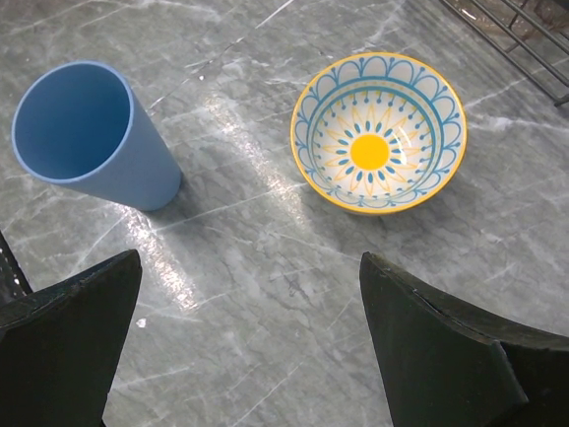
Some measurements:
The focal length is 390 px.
- In a 1x2 grid whose cells are indexed by decreasing x, which cell contains the patterned bowl @ 379,121, column 0 or column 1?
1. column 0
2. column 1
- 1
- Going by the picture, should the patterned bowl @ 379,121 be shifted right or left to make it more off-centre?
1. right
2. left
- 1
